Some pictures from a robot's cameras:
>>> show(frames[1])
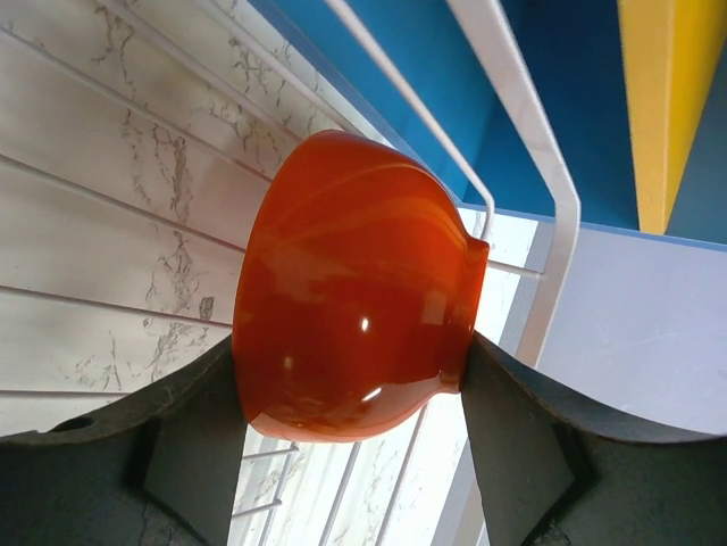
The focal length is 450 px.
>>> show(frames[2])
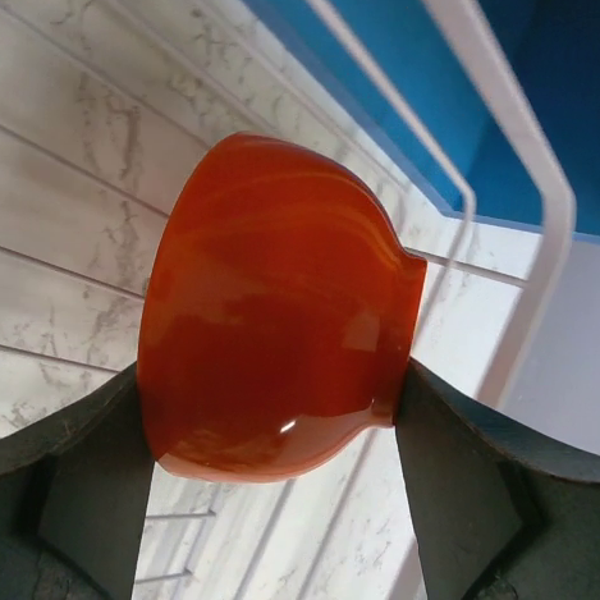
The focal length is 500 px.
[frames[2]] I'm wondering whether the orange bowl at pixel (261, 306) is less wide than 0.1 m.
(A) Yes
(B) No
A
